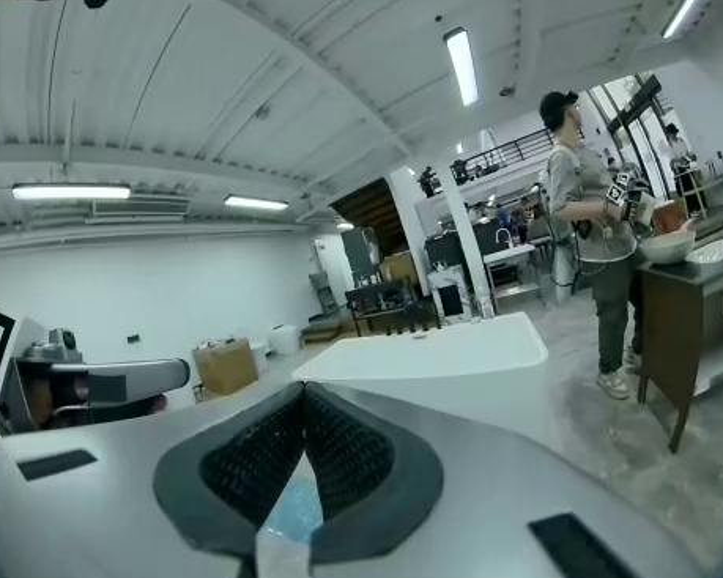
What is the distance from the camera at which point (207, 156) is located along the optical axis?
2.037 m

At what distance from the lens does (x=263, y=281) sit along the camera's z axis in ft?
14.531

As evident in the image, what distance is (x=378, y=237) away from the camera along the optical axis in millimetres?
5785

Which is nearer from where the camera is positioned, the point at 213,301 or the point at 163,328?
the point at 163,328

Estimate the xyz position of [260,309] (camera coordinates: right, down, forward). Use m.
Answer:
(-1.899, 0.416, 4.244)

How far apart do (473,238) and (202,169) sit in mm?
3694

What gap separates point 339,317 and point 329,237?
2.519 meters

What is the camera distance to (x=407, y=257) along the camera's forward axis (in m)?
4.073

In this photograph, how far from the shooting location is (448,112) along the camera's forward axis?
9.314ft

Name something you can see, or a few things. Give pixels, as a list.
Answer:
- person (583, 240)
- mat (290, 509)

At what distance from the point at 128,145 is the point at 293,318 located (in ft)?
13.841

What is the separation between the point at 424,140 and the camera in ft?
11.360

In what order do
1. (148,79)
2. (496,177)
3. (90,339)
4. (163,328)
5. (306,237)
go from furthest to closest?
1. (496,177)
2. (306,237)
3. (163,328)
4. (90,339)
5. (148,79)

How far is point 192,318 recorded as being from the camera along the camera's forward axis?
3083mm

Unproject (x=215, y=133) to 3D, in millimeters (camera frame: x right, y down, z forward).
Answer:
(-1388, -1553, 1759)

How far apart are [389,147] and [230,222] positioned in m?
2.966

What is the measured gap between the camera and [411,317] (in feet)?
12.710

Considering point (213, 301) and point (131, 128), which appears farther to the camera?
point (213, 301)
